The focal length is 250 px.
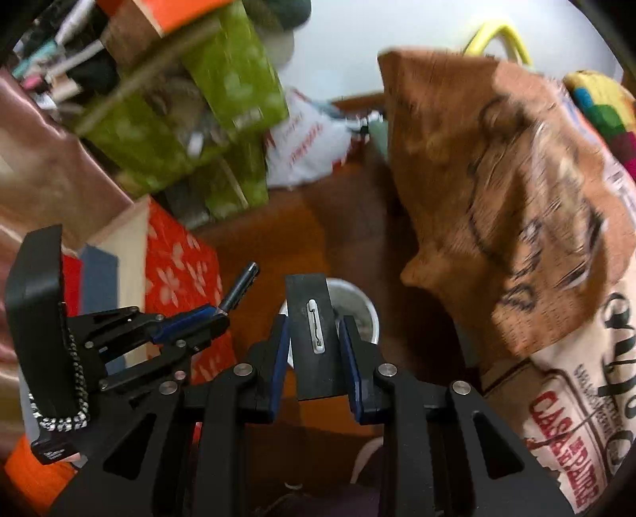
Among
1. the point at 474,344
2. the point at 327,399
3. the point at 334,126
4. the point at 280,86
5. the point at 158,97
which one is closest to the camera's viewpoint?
the point at 474,344

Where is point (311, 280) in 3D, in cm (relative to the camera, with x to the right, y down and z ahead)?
(0.1, 1.0, 14.3)

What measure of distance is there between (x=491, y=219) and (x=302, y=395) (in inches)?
8.61

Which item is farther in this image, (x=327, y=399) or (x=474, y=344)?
(x=327, y=399)

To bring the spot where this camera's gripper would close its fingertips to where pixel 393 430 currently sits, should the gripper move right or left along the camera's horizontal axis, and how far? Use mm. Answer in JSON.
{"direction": "right", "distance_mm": 21}

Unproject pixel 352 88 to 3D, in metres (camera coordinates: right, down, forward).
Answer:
(0.174, -0.721, 0.811)

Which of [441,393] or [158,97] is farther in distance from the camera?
[158,97]

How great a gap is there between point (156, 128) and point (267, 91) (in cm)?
23.5

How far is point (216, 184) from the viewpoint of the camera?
653mm

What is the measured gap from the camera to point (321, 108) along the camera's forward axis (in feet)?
2.678

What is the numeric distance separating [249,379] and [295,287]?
74mm

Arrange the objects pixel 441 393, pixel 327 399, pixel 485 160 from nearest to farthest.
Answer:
pixel 441 393 < pixel 485 160 < pixel 327 399

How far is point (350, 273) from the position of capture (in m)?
0.649

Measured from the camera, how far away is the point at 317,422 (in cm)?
51.6

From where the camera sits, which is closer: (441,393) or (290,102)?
(441,393)

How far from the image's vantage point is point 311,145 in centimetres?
68.5

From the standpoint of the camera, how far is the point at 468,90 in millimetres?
189

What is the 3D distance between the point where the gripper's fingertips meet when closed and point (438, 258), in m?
0.185

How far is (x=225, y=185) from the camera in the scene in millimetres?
666

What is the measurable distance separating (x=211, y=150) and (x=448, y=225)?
48.8cm

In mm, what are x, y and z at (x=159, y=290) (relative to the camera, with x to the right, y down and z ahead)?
(-292, 52, 407)

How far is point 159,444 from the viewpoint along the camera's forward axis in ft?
0.133

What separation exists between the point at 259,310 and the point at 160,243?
324 millimetres

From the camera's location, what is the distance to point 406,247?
0.644 metres

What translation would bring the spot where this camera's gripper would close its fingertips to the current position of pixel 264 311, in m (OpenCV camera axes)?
(-0.127, 0.097, 0.526)

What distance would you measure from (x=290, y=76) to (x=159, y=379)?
3.228ft

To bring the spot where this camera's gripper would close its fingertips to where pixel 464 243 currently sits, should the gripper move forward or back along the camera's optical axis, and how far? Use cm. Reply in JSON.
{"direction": "forward", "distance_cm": 8.4}
